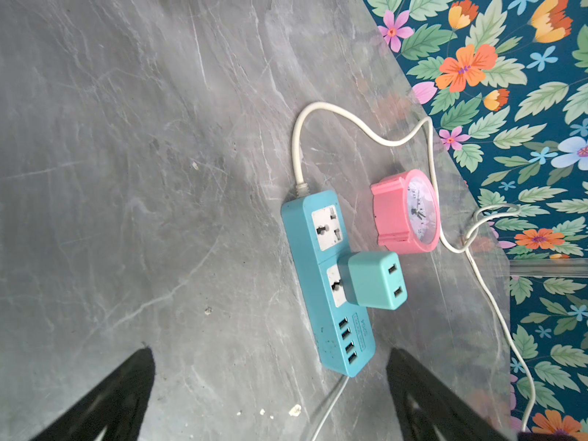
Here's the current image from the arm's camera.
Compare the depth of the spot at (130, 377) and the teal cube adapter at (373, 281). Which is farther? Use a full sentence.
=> Of the spot at (130, 377) and the teal cube adapter at (373, 281), the more distant from the viewpoint is the teal cube adapter at (373, 281).
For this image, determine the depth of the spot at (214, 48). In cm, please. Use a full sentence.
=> The camera is separated from the spot at (214, 48) by 21.2 cm.
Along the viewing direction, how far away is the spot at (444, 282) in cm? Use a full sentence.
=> The spot at (444, 282) appears at a camera distance of 44.8 cm.
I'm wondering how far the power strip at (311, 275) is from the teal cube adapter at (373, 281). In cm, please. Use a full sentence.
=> The actual distance between the teal cube adapter at (373, 281) and the power strip at (311, 275) is close to 5.3 cm.
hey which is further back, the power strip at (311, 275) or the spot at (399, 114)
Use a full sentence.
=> In this photo, of the power strip at (311, 275) and the spot at (399, 114), the more distant one is the spot at (399, 114).
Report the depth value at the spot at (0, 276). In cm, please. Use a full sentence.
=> In this image, the depth of the spot at (0, 276) is roughly 11.1 cm.
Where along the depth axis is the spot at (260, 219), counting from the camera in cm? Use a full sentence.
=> Looking through the camera, the spot at (260, 219) is about 21.8 cm away.
